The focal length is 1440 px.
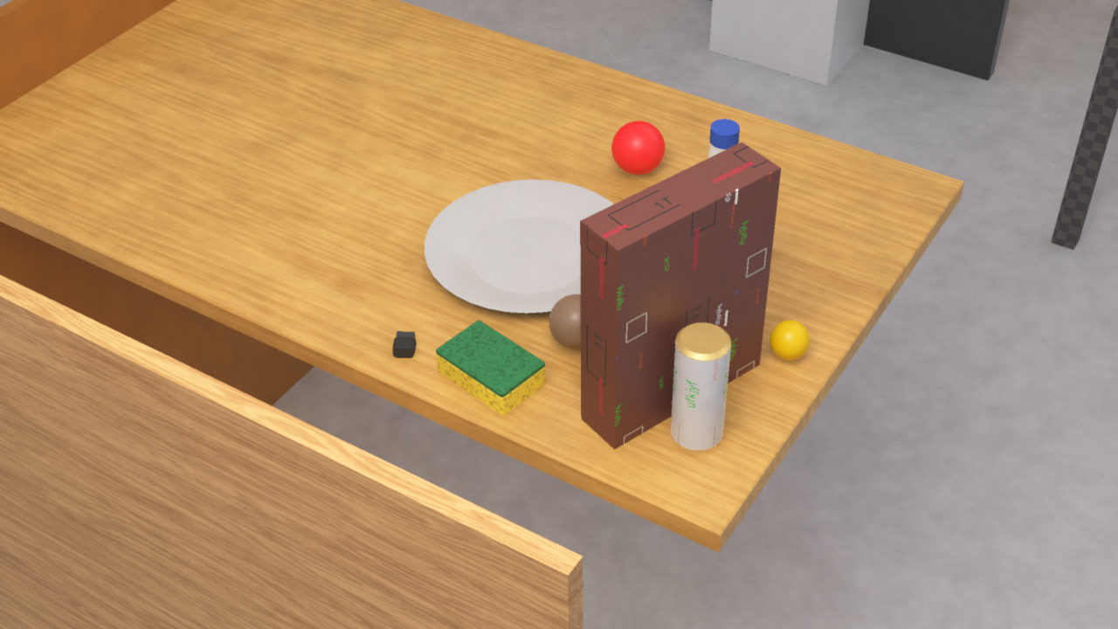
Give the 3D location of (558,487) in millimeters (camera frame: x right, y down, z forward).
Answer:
(-1, 309, 2582)

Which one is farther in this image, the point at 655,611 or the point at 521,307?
the point at 655,611

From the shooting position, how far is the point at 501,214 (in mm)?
1737

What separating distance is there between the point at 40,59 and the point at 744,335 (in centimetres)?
107.8

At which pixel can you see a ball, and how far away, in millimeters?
[638, 148], 1757 millimeters

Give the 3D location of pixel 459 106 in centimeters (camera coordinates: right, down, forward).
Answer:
(-13.2, -27.8, 192.5)

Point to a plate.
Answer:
[512, 244]

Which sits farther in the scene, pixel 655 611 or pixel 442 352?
pixel 655 611

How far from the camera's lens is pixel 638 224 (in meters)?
1.309

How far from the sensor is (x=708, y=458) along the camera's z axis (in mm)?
1447

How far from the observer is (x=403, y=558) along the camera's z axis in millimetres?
1133

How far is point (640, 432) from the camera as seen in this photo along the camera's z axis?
4.819ft

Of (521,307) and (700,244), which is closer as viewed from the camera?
(700,244)

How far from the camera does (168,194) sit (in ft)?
5.865

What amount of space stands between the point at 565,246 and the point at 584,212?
6.0cm

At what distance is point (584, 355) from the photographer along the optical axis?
1421 mm

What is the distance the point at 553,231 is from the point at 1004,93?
7.013ft

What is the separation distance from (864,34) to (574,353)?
7.692 ft

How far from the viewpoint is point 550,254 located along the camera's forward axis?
1684mm
